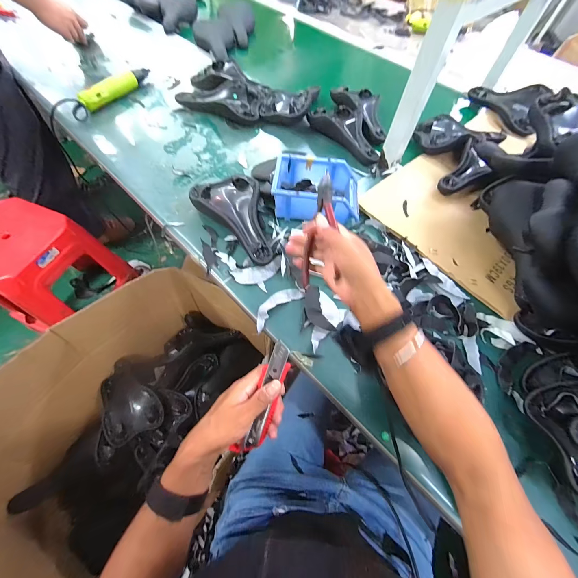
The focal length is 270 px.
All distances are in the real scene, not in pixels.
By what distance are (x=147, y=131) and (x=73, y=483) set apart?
96.0 centimetres

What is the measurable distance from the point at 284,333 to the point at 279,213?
255 millimetres

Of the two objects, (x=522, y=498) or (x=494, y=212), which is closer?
(x=522, y=498)

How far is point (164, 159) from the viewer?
0.655m

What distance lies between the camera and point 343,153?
0.700 m

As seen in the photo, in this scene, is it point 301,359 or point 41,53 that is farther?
point 41,53

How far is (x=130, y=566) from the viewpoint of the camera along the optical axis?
27.2 cm

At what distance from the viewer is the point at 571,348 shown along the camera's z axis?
1.353 feet

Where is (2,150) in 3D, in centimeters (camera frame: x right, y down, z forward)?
(-95.1, -46.1, 90.1)

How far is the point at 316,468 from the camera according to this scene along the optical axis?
50.1 centimetres

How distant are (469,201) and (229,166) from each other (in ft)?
1.877

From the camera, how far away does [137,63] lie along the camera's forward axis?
35.77 inches

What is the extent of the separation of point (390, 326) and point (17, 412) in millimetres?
840

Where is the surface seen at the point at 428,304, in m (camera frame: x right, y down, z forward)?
(0.244, 0.027, 0.475)

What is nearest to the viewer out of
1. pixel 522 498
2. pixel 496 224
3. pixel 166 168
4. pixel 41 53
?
pixel 522 498

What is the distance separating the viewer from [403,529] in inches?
17.43

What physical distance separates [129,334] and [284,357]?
694 mm

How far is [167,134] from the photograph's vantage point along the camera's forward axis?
2.323 ft

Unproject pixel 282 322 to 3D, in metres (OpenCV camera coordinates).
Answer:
(-0.012, 0.057, 0.469)

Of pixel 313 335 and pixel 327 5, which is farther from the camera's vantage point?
pixel 327 5

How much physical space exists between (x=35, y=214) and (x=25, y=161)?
0.806 feet

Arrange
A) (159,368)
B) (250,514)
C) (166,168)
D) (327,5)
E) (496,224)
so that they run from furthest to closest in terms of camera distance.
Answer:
(327,5), (159,368), (166,168), (496,224), (250,514)

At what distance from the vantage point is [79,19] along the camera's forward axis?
831 mm
